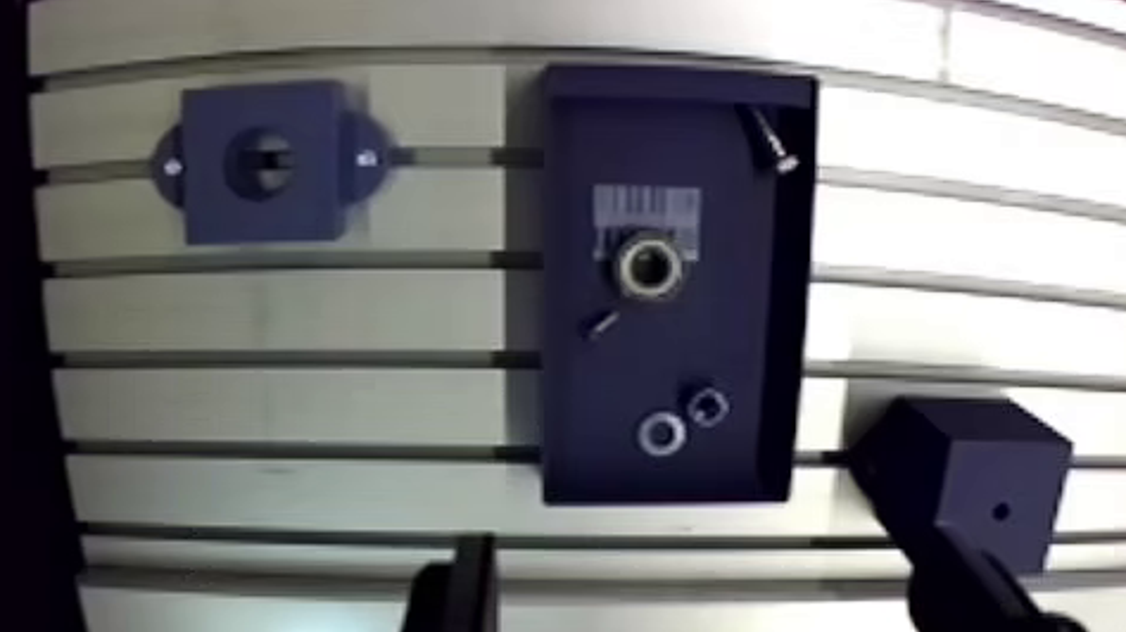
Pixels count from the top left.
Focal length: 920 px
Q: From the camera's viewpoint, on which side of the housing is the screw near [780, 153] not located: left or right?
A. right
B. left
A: B.
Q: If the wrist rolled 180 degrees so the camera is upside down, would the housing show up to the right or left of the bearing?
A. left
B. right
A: B.
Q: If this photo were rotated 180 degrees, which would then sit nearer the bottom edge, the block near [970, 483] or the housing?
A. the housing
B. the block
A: A.
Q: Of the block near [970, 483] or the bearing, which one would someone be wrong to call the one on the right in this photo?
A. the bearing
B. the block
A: A.
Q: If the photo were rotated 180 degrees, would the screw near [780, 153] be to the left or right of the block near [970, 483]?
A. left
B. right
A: B.
